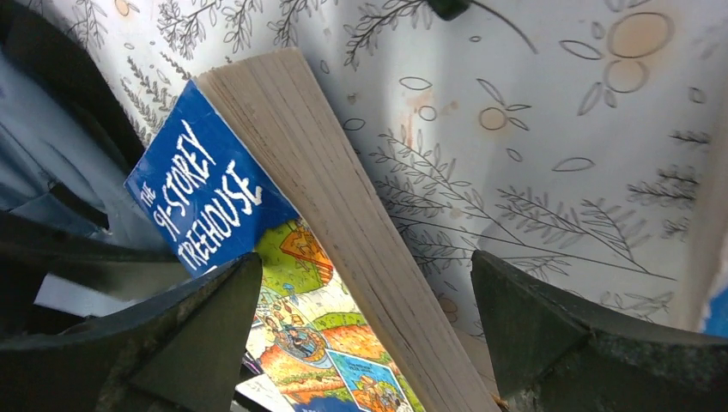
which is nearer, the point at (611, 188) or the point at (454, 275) the point at (611, 188)
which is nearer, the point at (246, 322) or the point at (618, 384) the point at (618, 384)
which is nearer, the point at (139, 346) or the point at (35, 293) the point at (139, 346)
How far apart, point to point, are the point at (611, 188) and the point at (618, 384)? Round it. 0.07m
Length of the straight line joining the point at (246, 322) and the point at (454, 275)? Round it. 0.09m
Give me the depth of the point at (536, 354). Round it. 0.09m
